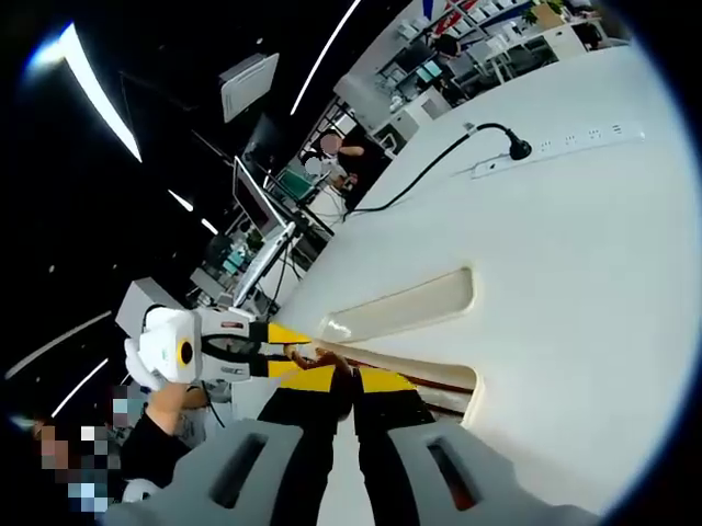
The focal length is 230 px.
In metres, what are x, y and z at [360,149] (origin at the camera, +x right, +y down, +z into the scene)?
(0.116, -1.042, 1.970)

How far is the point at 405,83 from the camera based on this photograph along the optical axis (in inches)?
137.02

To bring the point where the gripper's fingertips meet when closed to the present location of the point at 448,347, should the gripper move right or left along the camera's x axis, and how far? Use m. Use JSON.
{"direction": "right", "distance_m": 0.071}

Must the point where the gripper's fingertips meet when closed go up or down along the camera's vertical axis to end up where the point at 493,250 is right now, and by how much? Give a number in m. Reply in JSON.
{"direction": "up", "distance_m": 0.067}

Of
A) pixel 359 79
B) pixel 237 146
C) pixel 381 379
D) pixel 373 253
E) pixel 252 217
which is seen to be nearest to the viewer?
pixel 381 379

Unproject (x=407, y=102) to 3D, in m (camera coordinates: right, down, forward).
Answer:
(1.021, -2.735, 3.192)

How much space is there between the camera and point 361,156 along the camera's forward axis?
2009 mm

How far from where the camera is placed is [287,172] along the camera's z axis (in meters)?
1.675

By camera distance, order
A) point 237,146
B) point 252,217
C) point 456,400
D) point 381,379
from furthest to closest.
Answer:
point 237,146, point 252,217, point 456,400, point 381,379

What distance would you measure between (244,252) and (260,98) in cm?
274.5

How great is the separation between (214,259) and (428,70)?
15.376 feet

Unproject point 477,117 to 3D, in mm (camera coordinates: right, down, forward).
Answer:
(340, -379, 450)

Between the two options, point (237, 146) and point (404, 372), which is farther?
point (237, 146)

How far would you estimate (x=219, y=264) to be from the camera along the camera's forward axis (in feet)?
12.117

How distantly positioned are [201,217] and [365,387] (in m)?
5.024

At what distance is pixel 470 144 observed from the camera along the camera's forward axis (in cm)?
38.7

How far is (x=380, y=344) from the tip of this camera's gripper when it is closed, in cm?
11.2

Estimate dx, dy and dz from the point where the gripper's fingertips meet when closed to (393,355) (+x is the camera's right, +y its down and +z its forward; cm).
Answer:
(2.9, 2.8, 6.4)

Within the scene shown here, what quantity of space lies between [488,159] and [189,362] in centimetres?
47.8

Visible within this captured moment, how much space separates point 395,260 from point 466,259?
0.123 metres

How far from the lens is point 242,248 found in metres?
3.758

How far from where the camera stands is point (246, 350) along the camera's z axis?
242mm

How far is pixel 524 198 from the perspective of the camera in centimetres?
19.2

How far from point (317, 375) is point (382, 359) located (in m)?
0.128

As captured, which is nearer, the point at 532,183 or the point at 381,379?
the point at 381,379

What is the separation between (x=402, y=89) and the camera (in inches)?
141.69
